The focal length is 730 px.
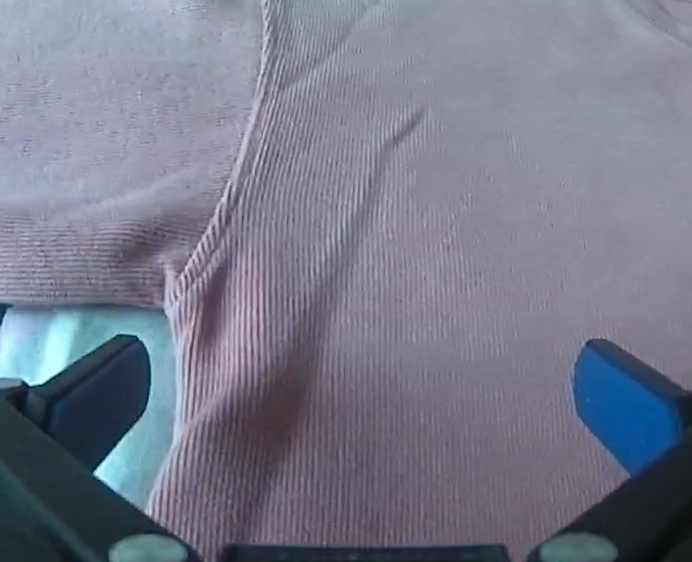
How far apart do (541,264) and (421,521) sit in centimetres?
9.3

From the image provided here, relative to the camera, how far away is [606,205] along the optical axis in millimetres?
246

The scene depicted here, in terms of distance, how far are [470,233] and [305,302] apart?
0.198 ft

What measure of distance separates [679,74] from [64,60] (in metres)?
0.256

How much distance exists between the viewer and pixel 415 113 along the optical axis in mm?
259

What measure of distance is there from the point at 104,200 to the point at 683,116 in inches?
8.99

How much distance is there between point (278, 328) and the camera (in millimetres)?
206

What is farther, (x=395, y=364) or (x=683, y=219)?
(x=683, y=219)

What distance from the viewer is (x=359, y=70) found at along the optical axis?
0.872 feet

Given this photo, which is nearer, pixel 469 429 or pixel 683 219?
pixel 469 429

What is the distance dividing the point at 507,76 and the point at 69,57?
0.547 ft

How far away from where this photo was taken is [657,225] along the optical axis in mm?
243

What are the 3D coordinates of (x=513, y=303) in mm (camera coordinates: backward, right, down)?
(-222, 51, 7)

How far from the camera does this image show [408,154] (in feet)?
0.814

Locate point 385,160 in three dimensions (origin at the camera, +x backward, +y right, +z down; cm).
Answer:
(-24.5, 1.3, -4.1)

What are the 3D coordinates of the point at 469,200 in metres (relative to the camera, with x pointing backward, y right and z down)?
(-0.241, 0.041, -0.027)

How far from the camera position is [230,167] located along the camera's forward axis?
0.226 meters

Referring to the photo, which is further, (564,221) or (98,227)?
(564,221)

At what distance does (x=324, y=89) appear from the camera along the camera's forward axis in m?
0.257

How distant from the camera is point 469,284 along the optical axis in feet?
0.734

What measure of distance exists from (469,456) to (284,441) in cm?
5.0
